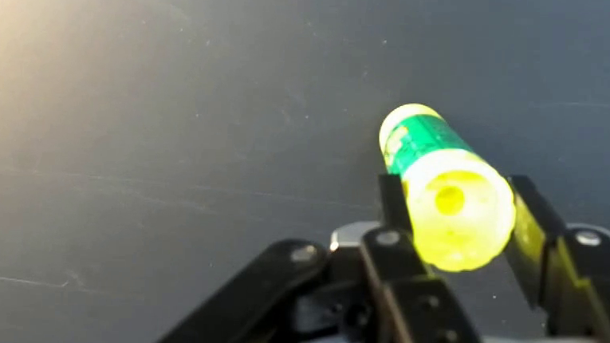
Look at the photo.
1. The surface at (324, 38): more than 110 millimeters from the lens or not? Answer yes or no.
Yes
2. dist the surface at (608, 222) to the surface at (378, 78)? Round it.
13 centimeters
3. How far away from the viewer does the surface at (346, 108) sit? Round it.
27 centimeters
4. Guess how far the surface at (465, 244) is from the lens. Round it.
17 centimeters
